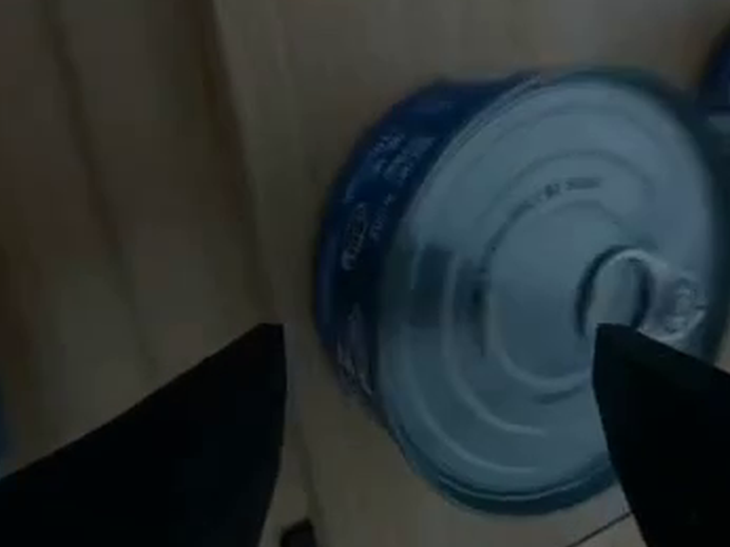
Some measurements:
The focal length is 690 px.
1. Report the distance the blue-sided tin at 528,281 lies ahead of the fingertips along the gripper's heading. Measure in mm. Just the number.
17
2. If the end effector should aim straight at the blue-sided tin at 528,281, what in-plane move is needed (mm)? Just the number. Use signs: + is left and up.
-17, 4
